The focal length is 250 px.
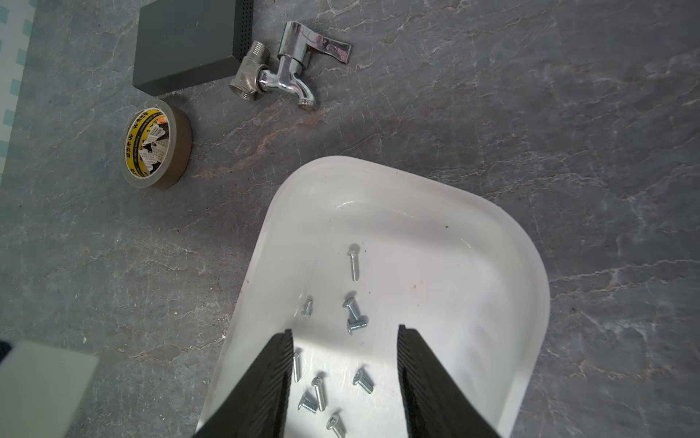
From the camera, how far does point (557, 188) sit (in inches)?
6.65

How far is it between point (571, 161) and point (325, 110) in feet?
0.645

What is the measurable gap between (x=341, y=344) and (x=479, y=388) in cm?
10.2

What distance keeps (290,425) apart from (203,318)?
132 mm

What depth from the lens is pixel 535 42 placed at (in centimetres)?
18.3

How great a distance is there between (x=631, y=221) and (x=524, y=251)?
0.339 feet

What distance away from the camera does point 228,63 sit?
26.4 cm

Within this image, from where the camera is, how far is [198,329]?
0.262m

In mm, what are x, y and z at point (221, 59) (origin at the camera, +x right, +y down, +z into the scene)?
(-130, -149, 259)

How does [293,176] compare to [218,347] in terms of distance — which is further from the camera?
[218,347]

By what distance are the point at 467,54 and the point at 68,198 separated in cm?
56.1

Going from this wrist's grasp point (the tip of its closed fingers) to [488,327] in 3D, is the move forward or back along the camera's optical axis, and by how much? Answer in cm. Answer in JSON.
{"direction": "forward", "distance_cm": 6.3}

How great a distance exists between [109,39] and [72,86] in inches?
4.10

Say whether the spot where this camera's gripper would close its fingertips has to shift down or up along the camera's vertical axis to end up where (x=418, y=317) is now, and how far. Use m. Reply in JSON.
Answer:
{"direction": "down", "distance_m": 0.025}

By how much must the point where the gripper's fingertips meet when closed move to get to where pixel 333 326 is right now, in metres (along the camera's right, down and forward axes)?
(-0.010, 0.041, 0.113)

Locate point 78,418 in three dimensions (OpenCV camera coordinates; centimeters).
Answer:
(-33.7, 24.5, 31.1)

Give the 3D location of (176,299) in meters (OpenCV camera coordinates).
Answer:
(-0.190, 0.093, 0.277)

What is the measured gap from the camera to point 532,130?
0.178 metres

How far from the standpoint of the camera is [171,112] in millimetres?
284

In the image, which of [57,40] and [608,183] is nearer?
[608,183]

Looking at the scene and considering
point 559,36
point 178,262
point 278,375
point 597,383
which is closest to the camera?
point 278,375

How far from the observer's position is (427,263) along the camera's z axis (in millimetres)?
189

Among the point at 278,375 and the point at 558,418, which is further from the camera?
the point at 558,418

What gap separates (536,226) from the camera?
0.171 meters

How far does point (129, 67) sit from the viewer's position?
0.357 metres

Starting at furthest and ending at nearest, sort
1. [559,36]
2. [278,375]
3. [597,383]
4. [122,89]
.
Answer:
1. [122,89]
2. [559,36]
3. [597,383]
4. [278,375]

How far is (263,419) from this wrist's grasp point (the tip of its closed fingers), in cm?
3.5
